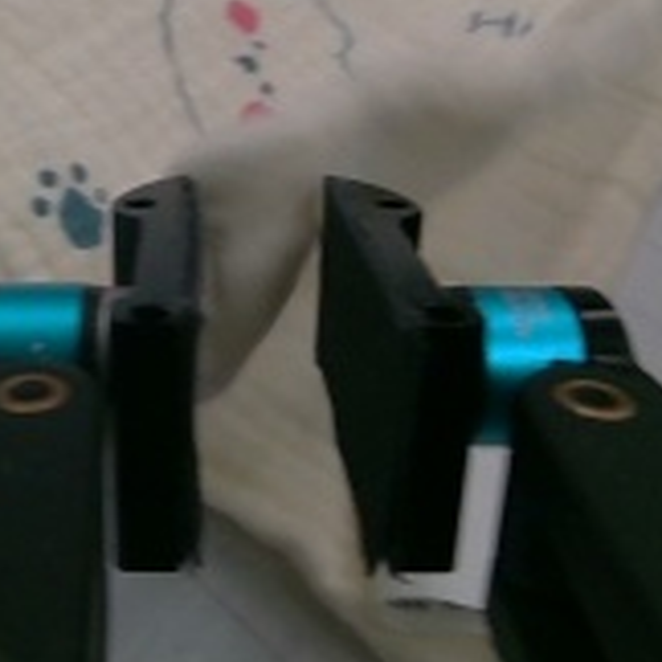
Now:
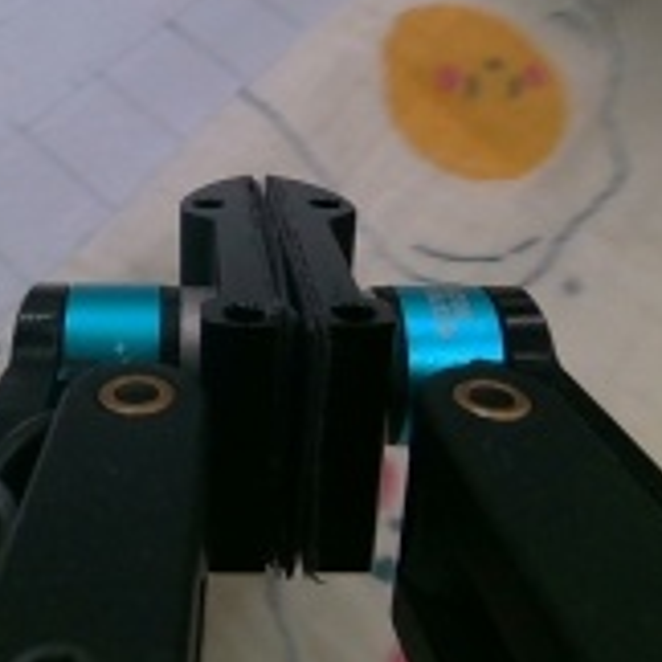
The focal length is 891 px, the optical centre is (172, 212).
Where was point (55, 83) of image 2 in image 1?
out of view
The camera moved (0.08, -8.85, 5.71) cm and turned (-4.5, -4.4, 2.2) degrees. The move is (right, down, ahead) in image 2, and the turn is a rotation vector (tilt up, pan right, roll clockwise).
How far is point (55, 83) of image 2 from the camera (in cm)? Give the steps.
Match in image 1: out of view, so can't triangulate
Depth ~ 16.4 cm
